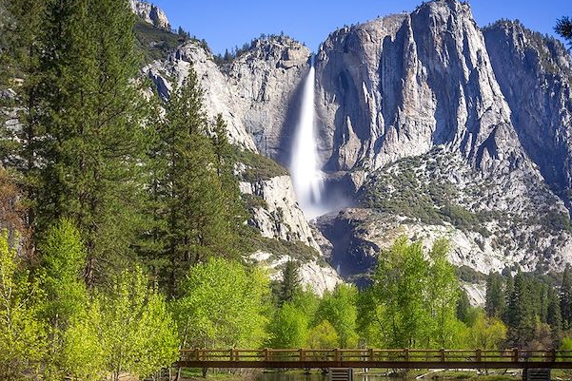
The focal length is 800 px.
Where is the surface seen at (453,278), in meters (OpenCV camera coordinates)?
(16.14, 8.54, 77.24)

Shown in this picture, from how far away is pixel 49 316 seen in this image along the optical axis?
165 ft

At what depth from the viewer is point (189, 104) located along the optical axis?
247 ft

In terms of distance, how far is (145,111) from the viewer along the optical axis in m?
58.8

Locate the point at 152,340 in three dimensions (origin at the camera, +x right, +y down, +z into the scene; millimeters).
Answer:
(-6601, 7451, 39277)

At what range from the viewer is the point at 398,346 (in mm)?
73390

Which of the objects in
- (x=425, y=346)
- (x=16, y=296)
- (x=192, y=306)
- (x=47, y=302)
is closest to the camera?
(x=16, y=296)

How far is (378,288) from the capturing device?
75849mm

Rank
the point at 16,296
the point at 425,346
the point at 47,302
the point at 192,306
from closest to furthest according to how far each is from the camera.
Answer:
the point at 16,296 → the point at 47,302 → the point at 192,306 → the point at 425,346

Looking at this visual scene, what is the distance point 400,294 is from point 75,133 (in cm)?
3509

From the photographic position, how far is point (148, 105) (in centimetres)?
6006

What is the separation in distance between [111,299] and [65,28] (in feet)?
73.3

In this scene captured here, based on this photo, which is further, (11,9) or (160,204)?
(160,204)

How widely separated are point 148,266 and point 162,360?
24.1 meters

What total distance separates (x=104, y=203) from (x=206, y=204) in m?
18.8

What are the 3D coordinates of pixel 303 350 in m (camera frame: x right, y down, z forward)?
(1.25, 11.65, 58.00)

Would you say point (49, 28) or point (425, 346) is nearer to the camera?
point (49, 28)

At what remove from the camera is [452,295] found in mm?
76633

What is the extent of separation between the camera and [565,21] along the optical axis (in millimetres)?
17305

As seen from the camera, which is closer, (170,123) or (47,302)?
(47,302)

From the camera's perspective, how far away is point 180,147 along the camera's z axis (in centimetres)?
7134

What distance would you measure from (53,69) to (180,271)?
1016 inches

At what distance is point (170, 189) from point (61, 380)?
1603 inches
